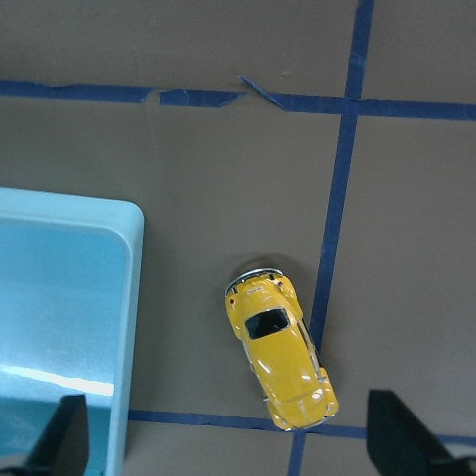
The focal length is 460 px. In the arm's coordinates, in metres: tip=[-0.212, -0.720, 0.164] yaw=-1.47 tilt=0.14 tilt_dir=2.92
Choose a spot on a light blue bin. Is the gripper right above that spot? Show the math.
Light blue bin: pixel (4, 290)
Where the gripper would land: (218, 269)
Offset right in the image ≈ -0.153 m
Offset up in the image ≈ -0.016 m
Image right, in the arm's axes = (cos(yaw), sin(yaw)) = (cos(-1.47), sin(-1.47)) = (0.101, -0.995)
Image up, in the arm's axes = (-sin(yaw), cos(yaw)) = (0.995, 0.101)
Move = offset right × image right + offset up × image up = -0.153 × (0.101, -0.995) + (-0.016) × (0.995, 0.101) = (-0.031, 0.151) m
Target = tip + move = (-0.212, -0.720) + (-0.031, 0.151) = (-0.243, -0.569) m
Distance to move = √((-0.031)² + 0.151²) = 0.154 m
Lined up (within 0.02 m)? 0.154 ≥ 0.02, so no
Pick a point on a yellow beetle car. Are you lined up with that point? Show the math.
Yellow beetle car: pixel (264, 311)
Where the gripper would land: (218, 269)
Offset right in the image ≈ 0.028 m
Offset up in the image ≈ -0.019 m
Image right, in the arm's axes = (cos(yaw), sin(yaw)) = (cos(-1.47), sin(-1.47)) = (0.101, -0.995)
Image up, in the arm's axes = (-sin(yaw), cos(yaw)) = (0.995, 0.101)
Move = offset right × image right + offset up × image up = 0.028 × (0.101, -0.995) + (-0.019) × (0.995, 0.101) = (-0.016, -0.030) m
Target = tip + move = (-0.212, -0.720) + (-0.016, -0.030) = (-0.228, -0.750) m
Distance to move = √((-0.016)² + (-0.030)²) = 0.034 m
Lined up (within 0.02 m)? 0.034 ≥ 0.02, so no
